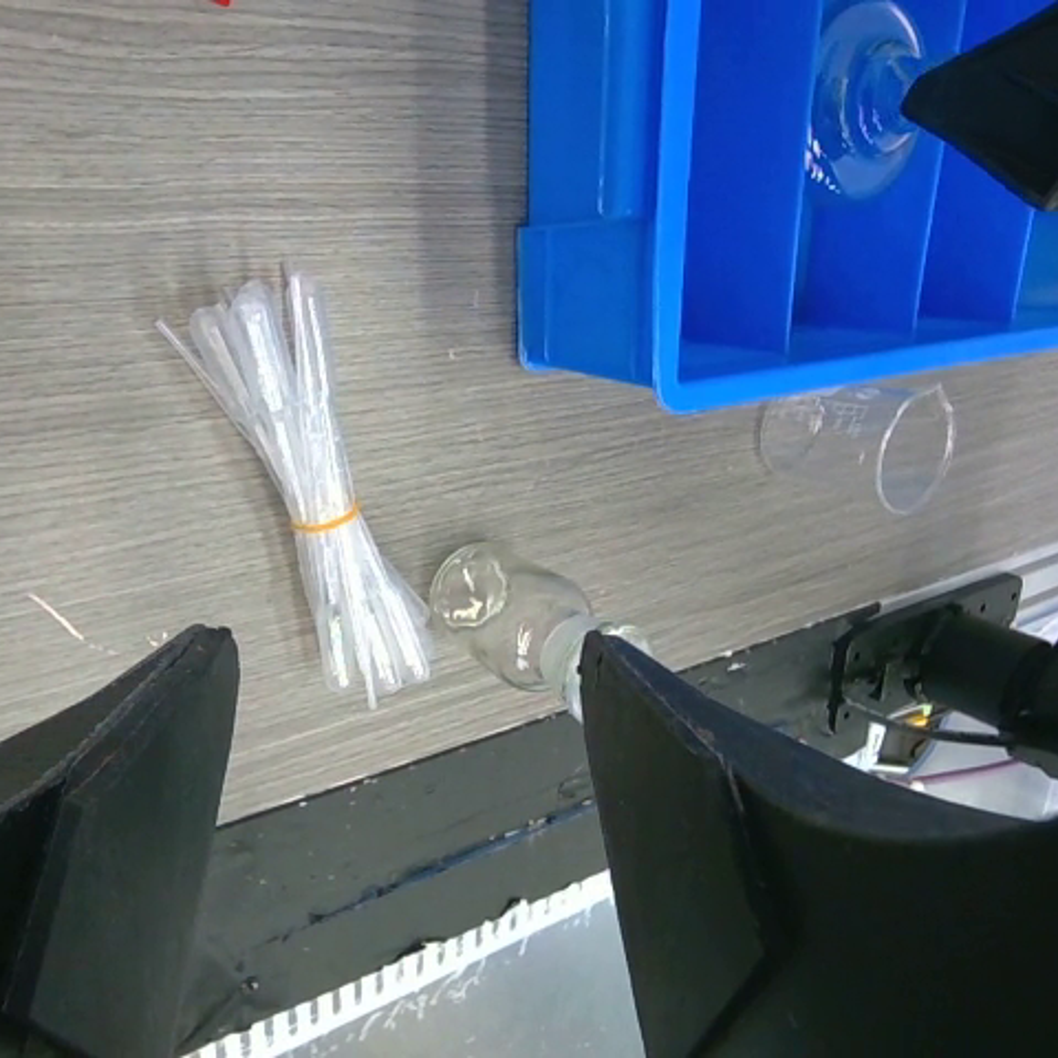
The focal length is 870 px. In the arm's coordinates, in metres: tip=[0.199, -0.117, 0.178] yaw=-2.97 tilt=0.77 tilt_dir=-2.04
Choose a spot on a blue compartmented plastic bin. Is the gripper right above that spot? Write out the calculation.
Blue compartmented plastic bin: at (631, 120)
Spot straight below the gripper: (158, 465)
Offset right in the image ~ 0.132 m
Offset up in the image ~ 0.108 m
Image right, in the arm's axes = (cos(yaw), sin(yaw)) = (cos(-2.97), sin(-2.97)) = (-0.985, -0.171)
Image up, in the arm's axes = (-sin(yaw), cos(yaw)) = (0.171, -0.985)
Move = offset right * image right + offset up * image up = 0.132 * (-0.985, -0.171) + 0.108 * (0.171, -0.985) = (-0.112, -0.129) m
Target = tip + move = (0.199, -0.117) + (-0.112, -0.129) = (0.087, -0.246) m
Length of the move = sqrt((-0.112)**2 + (-0.129)**2) = 0.171 m
Lined up (within 0.02 m)? 0.171 >= 0.02, so no
